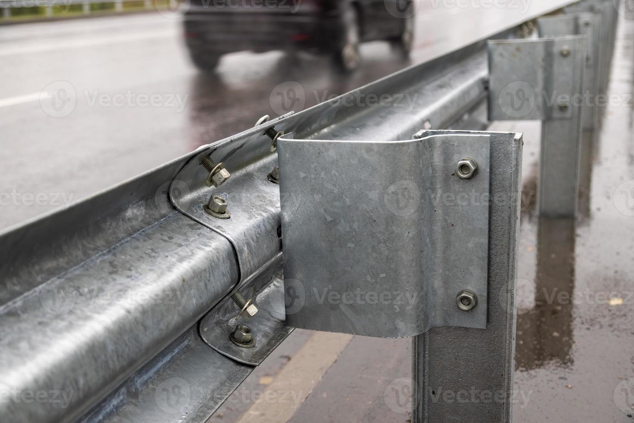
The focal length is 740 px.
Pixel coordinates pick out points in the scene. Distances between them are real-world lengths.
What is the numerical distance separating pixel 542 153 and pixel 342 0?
894 cm

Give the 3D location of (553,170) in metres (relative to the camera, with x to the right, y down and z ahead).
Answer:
(1.43, -0.25, 4.49)

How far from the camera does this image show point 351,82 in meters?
12.2

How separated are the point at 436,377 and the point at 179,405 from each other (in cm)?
67

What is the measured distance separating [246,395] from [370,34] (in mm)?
12108

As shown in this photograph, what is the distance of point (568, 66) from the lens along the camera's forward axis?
3912 millimetres

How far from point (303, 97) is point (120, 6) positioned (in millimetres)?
18407

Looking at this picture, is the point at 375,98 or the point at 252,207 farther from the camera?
the point at 375,98

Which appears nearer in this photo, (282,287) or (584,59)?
(282,287)

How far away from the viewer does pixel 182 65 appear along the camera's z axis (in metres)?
13.6

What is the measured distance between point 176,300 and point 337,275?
458 mm

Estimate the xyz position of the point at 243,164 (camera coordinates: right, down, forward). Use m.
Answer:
(-0.16, -0.10, 1.65)

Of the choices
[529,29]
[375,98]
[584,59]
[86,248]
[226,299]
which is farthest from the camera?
[529,29]

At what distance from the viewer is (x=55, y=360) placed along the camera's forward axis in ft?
3.01

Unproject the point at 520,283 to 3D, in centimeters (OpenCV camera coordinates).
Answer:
(101, 36, 367)

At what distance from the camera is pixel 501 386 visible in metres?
1.61

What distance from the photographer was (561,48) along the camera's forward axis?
3883 millimetres

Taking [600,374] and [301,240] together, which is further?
[600,374]

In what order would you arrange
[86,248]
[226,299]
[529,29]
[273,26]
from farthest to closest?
[273,26] > [529,29] > [226,299] > [86,248]

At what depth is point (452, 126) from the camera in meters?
2.92

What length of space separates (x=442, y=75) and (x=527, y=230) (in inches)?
59.9

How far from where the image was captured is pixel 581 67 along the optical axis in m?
4.26

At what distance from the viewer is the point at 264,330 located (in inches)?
63.1
